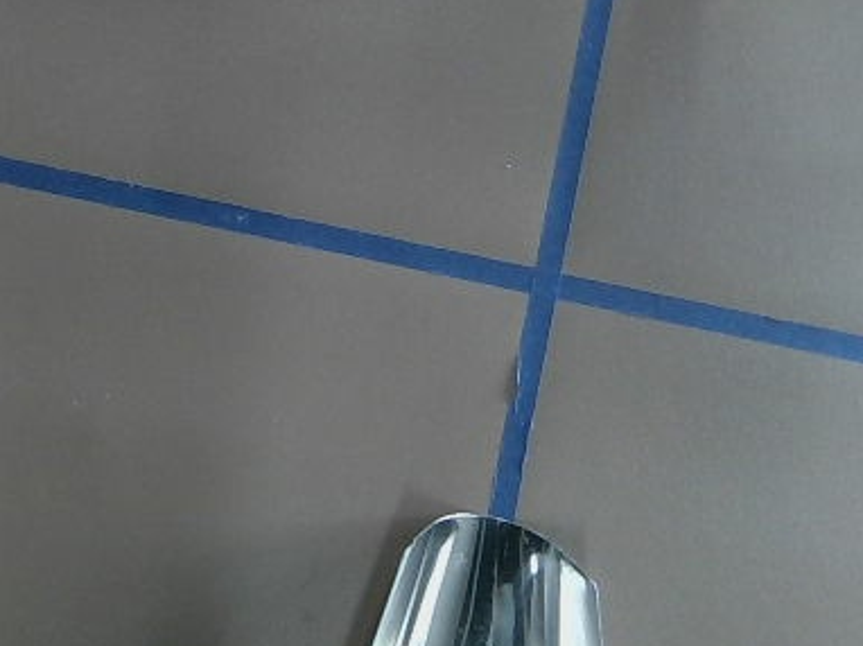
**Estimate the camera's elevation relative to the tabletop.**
It's 39.6 centimetres up.

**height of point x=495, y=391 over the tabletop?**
It's 0.0 centimetres up.

